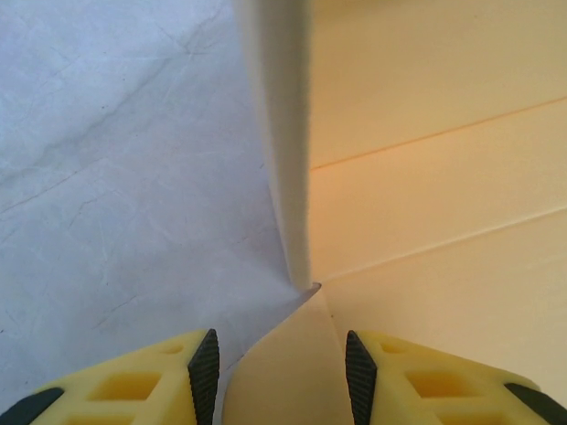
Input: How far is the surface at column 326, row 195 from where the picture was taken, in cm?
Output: 12.4 cm
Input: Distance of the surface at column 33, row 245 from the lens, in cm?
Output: 12.4 cm
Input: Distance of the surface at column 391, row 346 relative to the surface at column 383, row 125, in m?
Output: 0.071 m
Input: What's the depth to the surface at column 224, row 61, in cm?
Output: 15.2 cm
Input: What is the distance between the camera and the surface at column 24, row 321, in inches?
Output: 4.5 in
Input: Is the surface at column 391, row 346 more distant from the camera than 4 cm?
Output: yes
